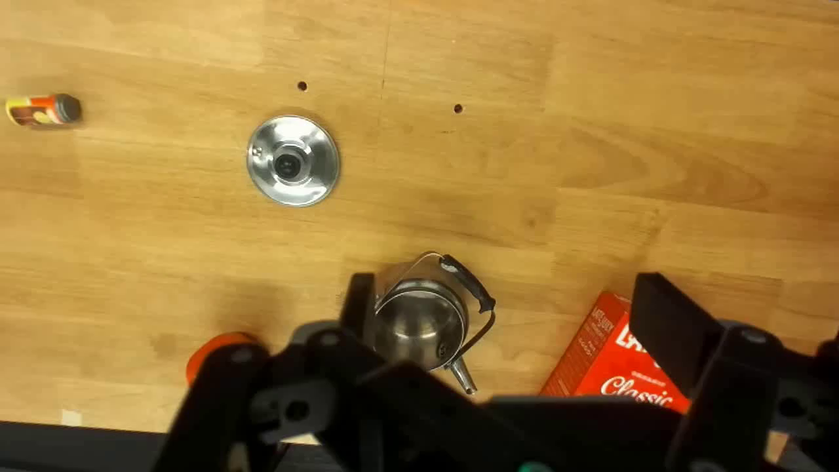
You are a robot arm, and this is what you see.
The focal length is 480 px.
Q: Determine whether the round silvery metal lid located at column 292, row 158 is narrower than 20 centimeters. Answer in JSON.
A: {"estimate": true}
